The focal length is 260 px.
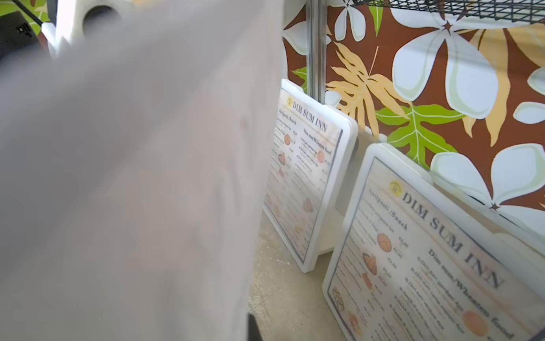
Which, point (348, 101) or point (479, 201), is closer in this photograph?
point (479, 201)

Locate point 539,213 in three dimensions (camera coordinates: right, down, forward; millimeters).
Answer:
(373, 58, 427)

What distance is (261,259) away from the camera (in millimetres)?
416

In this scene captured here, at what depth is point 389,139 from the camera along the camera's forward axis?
0.63 m

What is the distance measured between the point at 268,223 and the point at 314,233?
0.13 meters

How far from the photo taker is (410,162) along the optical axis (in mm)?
224

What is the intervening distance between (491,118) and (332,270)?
1.069 feet

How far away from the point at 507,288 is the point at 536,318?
0.02 m

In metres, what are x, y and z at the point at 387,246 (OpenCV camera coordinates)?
(0.099, 0.063, 0.247)

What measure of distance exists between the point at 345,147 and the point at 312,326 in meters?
0.21

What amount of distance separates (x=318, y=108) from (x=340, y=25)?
1.403 ft

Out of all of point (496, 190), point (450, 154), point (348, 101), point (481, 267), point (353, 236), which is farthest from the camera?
point (348, 101)

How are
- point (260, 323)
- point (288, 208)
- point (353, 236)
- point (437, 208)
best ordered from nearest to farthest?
point (437, 208)
point (353, 236)
point (260, 323)
point (288, 208)

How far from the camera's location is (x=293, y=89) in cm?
36.2

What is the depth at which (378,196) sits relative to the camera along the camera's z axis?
0.25 m

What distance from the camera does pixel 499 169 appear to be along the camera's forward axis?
0.45 m

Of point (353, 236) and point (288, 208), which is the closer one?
point (353, 236)

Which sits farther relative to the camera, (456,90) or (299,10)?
(299,10)

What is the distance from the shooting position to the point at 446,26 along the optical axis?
0.45 meters

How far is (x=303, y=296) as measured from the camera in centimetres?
37.0

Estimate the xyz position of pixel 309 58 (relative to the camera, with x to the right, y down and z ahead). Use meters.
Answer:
(0.095, -0.281, 0.744)

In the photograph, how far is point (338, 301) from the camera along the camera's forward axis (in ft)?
1.09

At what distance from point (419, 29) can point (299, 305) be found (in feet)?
1.52
